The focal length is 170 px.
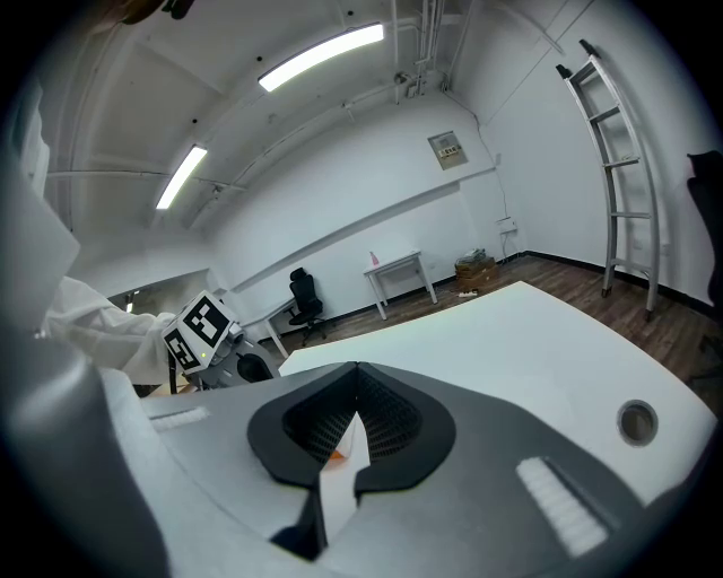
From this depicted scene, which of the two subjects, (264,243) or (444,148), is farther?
(264,243)

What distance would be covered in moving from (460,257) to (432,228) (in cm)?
54.2

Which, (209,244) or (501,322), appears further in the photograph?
(209,244)

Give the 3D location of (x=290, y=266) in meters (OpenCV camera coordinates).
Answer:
(-1.164, -0.230, 2.634)

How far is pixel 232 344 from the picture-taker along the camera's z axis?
0.204 meters

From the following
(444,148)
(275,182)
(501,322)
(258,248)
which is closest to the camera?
(501,322)

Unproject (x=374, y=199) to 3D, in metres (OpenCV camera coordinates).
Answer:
(0.149, -1.075, 2.112)

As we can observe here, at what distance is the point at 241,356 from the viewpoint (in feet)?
0.689

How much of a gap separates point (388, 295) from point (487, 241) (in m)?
1.602

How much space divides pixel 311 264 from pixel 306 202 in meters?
0.923

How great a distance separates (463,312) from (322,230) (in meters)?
2.235

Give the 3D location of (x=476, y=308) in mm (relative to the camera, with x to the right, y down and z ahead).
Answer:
(312, 76, 419)

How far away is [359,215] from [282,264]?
4.850ft

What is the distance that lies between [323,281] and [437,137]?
103.03 inches

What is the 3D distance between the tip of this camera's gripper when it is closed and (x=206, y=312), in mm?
212

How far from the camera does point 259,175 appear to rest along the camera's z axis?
223.6 centimetres

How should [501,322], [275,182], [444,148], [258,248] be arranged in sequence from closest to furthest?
[501,322], [444,148], [275,182], [258,248]

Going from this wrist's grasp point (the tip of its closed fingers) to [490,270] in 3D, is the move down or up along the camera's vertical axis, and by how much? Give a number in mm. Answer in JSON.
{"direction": "up", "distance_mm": 188}

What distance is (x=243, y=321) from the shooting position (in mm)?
2987

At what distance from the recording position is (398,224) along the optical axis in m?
2.207

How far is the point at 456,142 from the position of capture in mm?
1705

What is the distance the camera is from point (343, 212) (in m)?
2.222

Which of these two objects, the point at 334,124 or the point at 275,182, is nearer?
the point at 334,124

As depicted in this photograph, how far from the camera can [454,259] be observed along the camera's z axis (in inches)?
86.70

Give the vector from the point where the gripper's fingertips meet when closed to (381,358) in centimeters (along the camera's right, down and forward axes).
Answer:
(5.4, 14.6, 30.9)

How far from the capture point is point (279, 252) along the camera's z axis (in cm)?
252.6

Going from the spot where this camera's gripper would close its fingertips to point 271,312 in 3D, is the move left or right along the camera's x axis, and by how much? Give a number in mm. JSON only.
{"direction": "left", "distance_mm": 1251}
